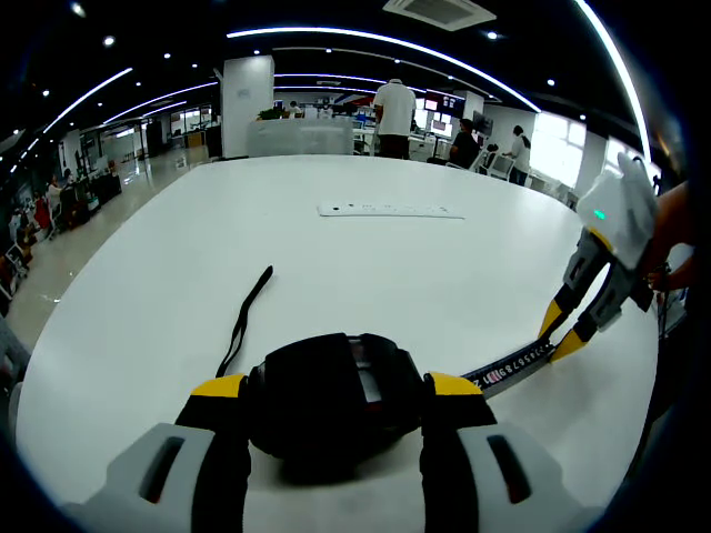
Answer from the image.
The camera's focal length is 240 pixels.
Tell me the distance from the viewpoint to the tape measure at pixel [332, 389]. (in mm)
76 millimetres

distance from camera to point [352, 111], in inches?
194.2 inches

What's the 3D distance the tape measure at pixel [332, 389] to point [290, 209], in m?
0.366 metres

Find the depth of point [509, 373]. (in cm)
14.8 centimetres

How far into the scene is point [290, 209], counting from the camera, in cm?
39.6 centimetres

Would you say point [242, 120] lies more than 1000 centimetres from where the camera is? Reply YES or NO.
NO

